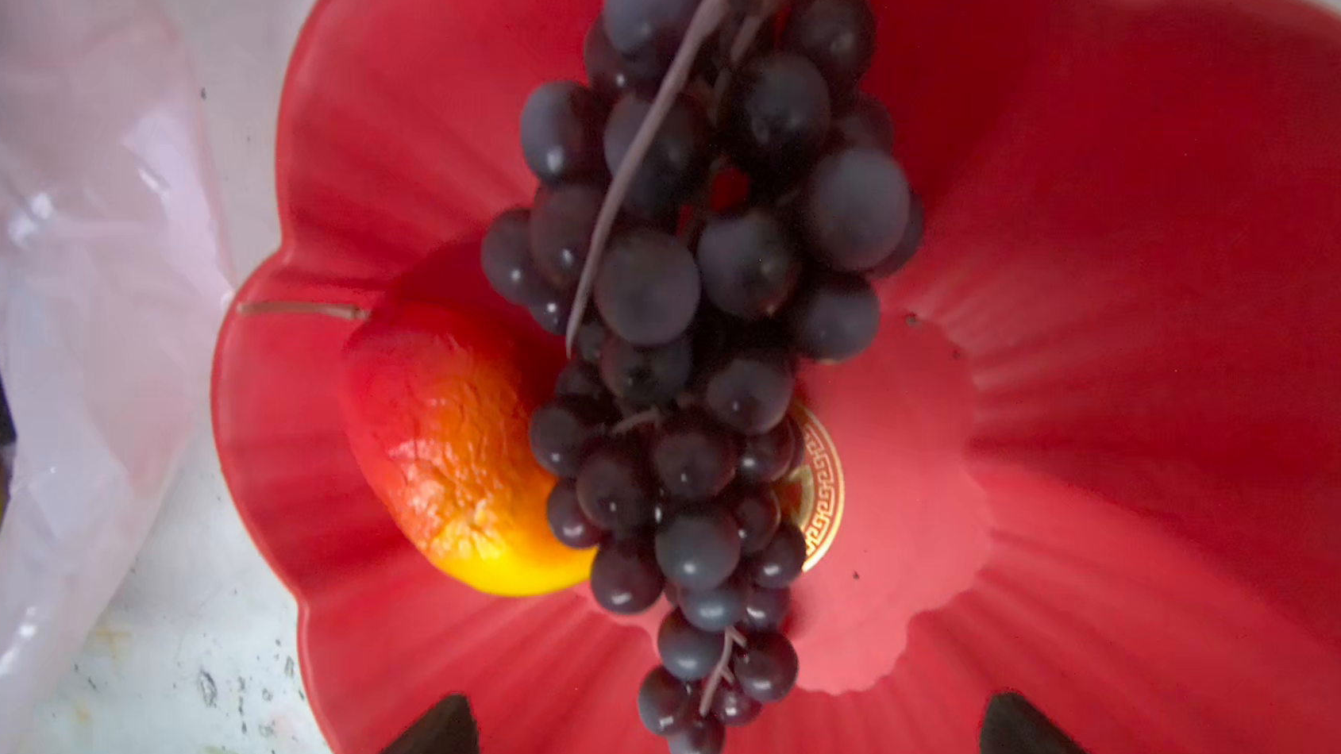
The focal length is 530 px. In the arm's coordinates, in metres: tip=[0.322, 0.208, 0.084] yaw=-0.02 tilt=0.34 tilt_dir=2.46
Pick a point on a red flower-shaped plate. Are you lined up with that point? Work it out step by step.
Red flower-shaped plate: pixel (1138, 419)
Where the gripper would land: (768, 590)
Error right in the picture ≈ 0.075 m
Error up in the picture ≈ 0.046 m
Picture right, in the arm's axes = (cos(yaw), sin(yaw)) = (cos(-0.02), sin(-0.02)) = (1.000, -0.020)
Picture up, in the arm's axes = (-sin(yaw), cos(yaw)) = (0.020, 1.000)
Move = error right × picture right + error up × picture up = 0.075 × (1.000, -0.020) + 0.046 × (0.020, 1.000) = (0.076, 0.044) m
New position = tip + move = (0.322, 0.208) + (0.076, 0.044) = (0.398, 0.252) m
Length of the move = √(0.076² + 0.044²) = 0.088 m
Lined up (within 0.02 m)? 0.088 ≥ 0.02, so no
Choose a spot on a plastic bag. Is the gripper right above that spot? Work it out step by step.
Plastic bag: pixel (101, 217)
Where the gripper would land: (768, 590)
Error right in the picture ≈ -0.256 m
Error up in the picture ≈ 0.091 m
Picture right, in the arm's axes = (cos(yaw), sin(yaw)) = (cos(-0.02), sin(-0.02)) = (1.000, -0.020)
Picture up, in the arm's axes = (-sin(yaw), cos(yaw)) = (0.020, 1.000)
Move = error right × picture right + error up × picture up = -0.256 × (1.000, -0.020) + 0.091 × (0.020, 1.000) = (-0.254, 0.096) m
New position = tip + move = (0.322, 0.208) + (-0.254, 0.096) = (0.068, 0.304) m
Length of the move = √((-0.254)² + 0.096²) = 0.272 m
Lined up (within 0.02 m)? 0.272 ≥ 0.02, so no
